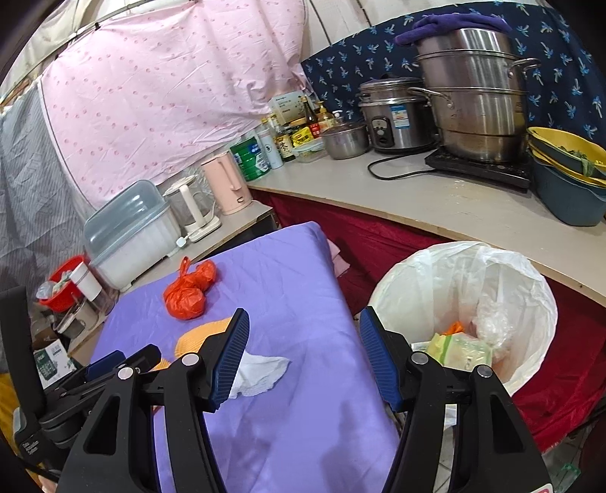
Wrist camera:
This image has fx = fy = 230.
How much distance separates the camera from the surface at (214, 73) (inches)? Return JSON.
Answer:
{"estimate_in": 30.9}
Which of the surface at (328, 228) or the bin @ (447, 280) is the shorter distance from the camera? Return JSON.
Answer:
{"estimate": "bin @ (447, 280)"}
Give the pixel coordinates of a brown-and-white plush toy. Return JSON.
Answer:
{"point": null}
